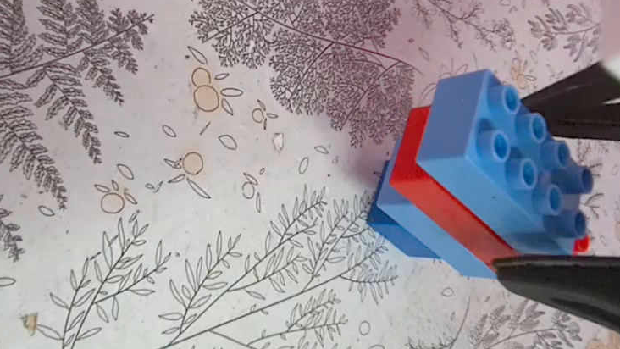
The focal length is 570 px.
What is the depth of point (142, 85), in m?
0.204
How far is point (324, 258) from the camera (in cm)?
24.0
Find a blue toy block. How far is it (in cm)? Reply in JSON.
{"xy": [493, 157], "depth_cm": 18.0}
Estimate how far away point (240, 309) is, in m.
0.214
